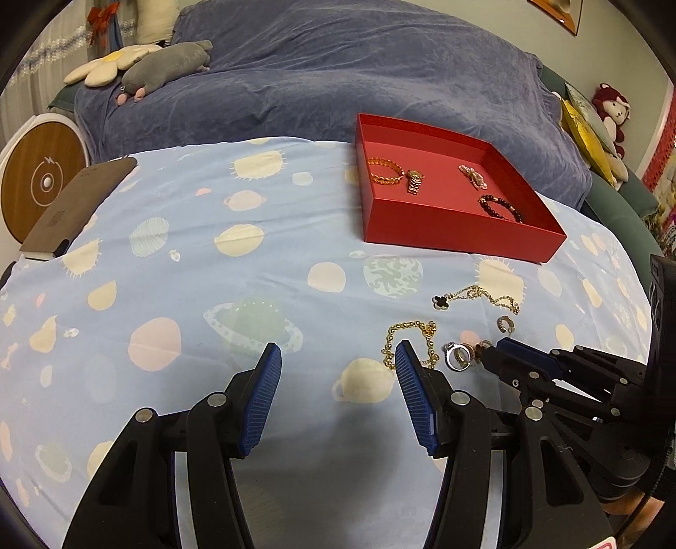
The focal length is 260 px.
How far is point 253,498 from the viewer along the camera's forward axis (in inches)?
4.18

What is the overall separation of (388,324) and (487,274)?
0.405 feet

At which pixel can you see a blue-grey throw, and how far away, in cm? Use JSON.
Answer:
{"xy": [338, 71], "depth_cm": 74.5}

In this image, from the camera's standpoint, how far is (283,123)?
2.176 ft

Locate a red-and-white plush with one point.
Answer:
(610, 112)

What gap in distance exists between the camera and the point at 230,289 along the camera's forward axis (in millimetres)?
187

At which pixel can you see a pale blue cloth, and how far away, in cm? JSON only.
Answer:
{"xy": [211, 262], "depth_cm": 19.8}

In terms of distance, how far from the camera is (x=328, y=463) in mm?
126

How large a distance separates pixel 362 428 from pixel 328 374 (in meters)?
0.041

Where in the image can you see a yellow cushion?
(584, 126)

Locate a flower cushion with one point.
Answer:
(110, 68)

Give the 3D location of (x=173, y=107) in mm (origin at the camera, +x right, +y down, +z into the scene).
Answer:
(-542, -576, 574)

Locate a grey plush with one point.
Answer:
(168, 70)

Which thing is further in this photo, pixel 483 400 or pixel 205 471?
pixel 483 400

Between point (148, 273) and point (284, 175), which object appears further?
point (284, 175)

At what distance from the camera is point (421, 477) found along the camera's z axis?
124 mm

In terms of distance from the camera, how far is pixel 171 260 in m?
0.193

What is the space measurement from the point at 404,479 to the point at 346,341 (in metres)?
0.102

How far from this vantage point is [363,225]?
248mm

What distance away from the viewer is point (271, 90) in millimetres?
612

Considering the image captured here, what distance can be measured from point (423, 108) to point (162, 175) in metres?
0.738

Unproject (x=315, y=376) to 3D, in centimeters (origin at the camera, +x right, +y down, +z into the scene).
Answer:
(-1.5, 5.9, 15.9)
